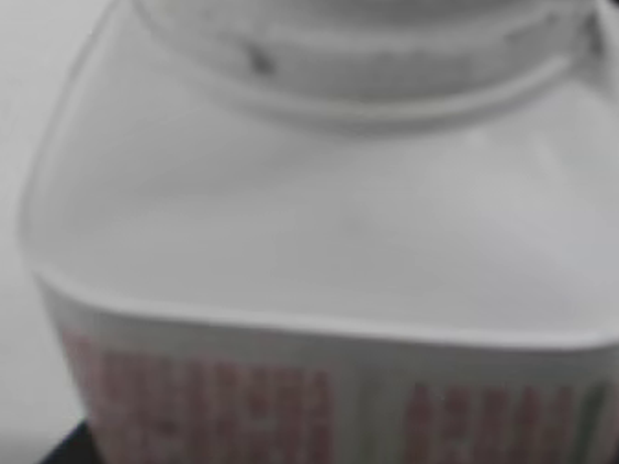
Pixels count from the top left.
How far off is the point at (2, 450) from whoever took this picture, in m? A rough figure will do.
Depth: 0.15 metres.

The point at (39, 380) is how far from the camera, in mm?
About 159 millimetres from the camera.

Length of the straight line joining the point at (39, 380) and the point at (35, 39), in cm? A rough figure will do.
Straight line: 11 centimetres.

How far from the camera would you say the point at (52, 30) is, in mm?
About 240 millimetres.

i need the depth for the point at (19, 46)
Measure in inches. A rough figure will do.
Close to 9 inches.

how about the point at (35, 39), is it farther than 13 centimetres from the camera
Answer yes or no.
yes

